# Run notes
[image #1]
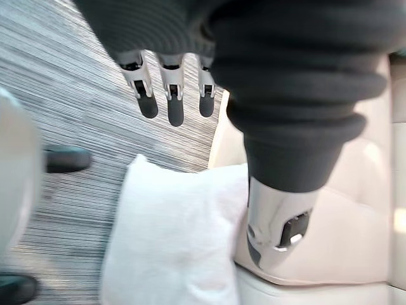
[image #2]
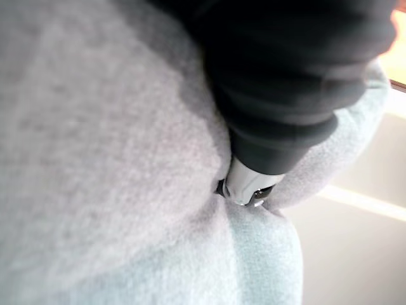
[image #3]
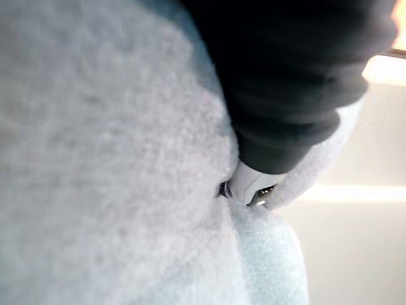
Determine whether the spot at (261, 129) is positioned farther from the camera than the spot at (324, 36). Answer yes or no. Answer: yes
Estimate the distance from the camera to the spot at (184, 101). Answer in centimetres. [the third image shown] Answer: 6.1 centimeters
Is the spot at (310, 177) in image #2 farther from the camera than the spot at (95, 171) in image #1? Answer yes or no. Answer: no
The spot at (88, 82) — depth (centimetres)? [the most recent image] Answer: 4.7 centimeters
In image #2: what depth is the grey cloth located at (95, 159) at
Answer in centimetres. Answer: 5.3 centimeters
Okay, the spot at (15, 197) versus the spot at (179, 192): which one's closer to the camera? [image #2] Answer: the spot at (15, 197)
